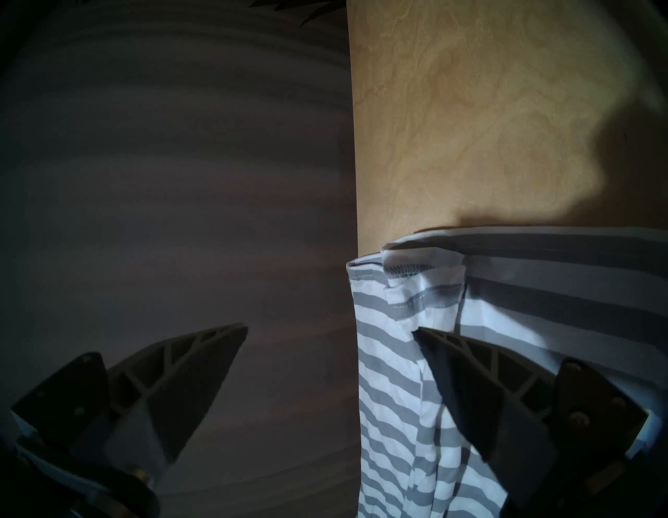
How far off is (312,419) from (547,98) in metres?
1.00

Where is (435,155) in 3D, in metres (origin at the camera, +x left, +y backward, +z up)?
(-0.079, -0.184, 0.077)

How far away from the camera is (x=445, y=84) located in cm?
16.8

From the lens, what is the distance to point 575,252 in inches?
4.05

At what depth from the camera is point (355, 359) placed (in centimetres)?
92.0

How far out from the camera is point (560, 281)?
109mm

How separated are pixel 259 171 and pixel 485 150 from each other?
2.186 feet

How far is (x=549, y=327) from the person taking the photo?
114mm

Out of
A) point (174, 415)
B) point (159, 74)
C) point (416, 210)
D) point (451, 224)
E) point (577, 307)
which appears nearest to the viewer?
point (174, 415)

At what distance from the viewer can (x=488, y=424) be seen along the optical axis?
0.06 metres

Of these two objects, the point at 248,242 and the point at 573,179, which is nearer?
the point at 573,179

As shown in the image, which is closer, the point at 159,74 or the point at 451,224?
the point at 451,224

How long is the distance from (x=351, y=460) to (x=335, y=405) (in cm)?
29.0

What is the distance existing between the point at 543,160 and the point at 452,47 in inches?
4.39

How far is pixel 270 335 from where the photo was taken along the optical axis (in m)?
0.76

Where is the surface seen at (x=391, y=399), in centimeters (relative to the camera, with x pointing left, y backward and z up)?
(-5.7, -22.6, -13.3)

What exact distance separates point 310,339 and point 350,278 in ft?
2.01

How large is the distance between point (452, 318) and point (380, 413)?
147 mm

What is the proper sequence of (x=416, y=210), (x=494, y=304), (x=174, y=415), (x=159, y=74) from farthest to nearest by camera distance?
(x=159, y=74) → (x=416, y=210) → (x=494, y=304) → (x=174, y=415)

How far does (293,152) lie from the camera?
2.494ft

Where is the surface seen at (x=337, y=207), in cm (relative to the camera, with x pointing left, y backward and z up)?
(-2.3, -85.0, 16.7)

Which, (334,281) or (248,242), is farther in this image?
(334,281)

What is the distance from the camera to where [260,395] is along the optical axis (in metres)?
0.75
